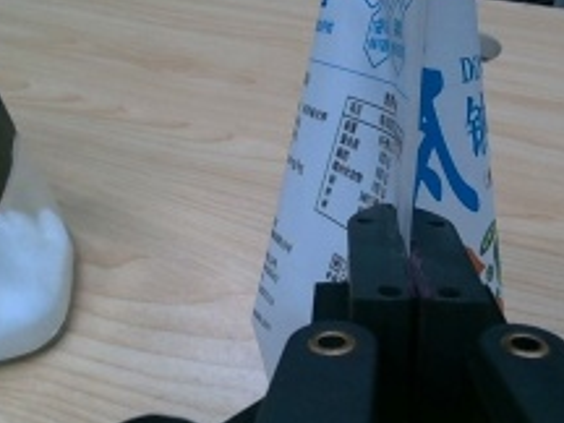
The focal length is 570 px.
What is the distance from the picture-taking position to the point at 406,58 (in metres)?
0.099

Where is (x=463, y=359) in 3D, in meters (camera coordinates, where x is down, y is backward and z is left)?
(0.020, -0.076, -0.025)

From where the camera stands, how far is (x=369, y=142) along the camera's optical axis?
0.121 meters

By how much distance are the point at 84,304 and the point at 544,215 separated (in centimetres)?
20.9

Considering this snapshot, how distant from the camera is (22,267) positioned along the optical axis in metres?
0.235

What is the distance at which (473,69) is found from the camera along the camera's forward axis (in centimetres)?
11.7

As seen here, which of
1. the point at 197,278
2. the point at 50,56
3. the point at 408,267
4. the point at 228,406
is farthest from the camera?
the point at 50,56

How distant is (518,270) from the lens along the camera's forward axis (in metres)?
0.231

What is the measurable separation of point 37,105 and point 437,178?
0.330 m

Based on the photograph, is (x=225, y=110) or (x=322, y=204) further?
(x=225, y=110)

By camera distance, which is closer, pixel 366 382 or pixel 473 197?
pixel 366 382

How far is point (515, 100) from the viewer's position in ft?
1.070

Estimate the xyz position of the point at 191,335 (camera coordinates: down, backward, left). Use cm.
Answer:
(5.0, -23.0, 3.5)

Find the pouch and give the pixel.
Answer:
(390, 90)

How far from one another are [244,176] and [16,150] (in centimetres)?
11.0

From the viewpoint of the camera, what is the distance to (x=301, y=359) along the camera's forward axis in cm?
6.9

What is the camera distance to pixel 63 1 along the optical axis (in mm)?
521

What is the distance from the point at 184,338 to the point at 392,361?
0.163 meters
